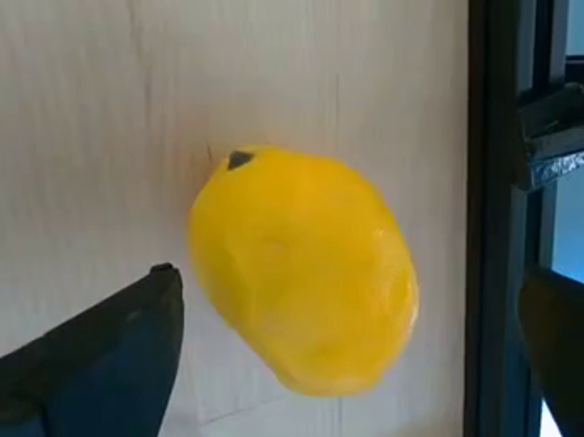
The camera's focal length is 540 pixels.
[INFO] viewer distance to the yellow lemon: 112 millimeters.
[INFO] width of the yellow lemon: 58 millimeters.
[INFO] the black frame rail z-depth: 162 millimeters.
